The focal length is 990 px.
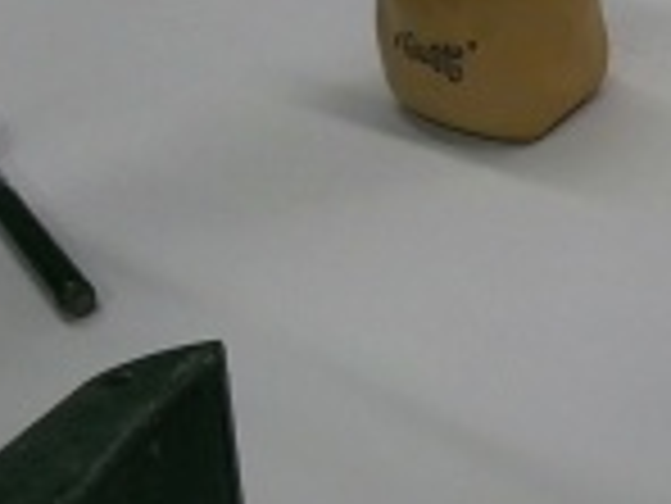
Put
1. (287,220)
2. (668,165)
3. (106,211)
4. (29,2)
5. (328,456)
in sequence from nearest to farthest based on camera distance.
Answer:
(328,456) < (668,165) < (287,220) < (106,211) < (29,2)

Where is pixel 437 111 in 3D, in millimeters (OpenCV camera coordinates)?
(37, -50, 358)

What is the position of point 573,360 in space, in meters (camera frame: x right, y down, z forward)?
(0.064, 0.029, 0.260)

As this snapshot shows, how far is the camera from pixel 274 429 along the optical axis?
0.875 feet

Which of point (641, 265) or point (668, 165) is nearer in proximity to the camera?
point (641, 265)

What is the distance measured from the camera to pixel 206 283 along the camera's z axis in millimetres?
324

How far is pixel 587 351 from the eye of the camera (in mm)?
262

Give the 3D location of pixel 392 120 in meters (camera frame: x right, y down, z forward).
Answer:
(0.023, -0.049, 0.382)

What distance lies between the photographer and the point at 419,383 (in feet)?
0.88

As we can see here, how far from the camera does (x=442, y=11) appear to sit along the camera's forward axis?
331 millimetres

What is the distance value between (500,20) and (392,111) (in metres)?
0.07

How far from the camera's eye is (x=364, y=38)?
0.44 meters

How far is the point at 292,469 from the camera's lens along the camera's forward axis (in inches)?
9.98

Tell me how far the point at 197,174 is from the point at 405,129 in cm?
7.6

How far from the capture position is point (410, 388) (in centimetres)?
26.7

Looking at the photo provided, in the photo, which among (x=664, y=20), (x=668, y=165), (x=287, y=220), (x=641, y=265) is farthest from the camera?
(x=664, y=20)

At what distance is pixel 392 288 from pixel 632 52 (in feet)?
0.53

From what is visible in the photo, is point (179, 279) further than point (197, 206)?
No

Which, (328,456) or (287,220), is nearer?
(328,456)

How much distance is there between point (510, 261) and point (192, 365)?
21.8cm

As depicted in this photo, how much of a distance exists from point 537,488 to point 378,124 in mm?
186

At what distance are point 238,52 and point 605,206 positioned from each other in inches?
7.99

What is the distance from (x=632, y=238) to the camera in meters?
0.29
